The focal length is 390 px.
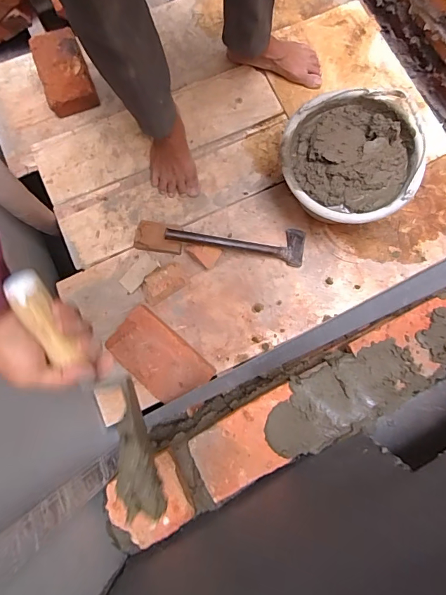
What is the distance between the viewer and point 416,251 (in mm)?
780

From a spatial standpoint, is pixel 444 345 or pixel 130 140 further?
pixel 130 140

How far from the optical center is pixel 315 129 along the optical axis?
662 millimetres

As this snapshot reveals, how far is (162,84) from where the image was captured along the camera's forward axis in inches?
25.02

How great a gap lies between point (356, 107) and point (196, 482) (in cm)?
69.7

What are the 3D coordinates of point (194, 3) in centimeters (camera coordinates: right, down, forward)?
(-6.7, -72.1, 86.8)

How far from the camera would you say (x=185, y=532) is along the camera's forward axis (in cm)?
61.4

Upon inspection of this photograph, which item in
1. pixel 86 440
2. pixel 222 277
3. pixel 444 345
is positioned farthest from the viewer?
pixel 222 277

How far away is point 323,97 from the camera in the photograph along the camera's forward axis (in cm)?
64.1

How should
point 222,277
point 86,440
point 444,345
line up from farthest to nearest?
point 222,277 > point 86,440 > point 444,345

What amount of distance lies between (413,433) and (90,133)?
850 mm

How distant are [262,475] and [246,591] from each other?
0.19m

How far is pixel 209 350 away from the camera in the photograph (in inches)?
30.77

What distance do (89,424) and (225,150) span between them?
601 millimetres

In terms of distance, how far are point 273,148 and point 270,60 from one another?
0.19 meters

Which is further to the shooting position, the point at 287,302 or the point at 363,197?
the point at 287,302

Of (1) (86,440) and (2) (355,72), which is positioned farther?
(2) (355,72)

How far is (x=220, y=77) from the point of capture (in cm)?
84.2

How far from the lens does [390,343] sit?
63.1 cm

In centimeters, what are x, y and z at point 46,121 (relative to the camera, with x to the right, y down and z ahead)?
(-39.2, -39.9, 85.0)

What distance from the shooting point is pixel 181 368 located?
73.3 cm

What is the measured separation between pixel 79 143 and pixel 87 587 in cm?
76.7

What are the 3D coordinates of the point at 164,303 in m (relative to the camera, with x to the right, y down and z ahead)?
(-0.114, 0.006, 0.794)
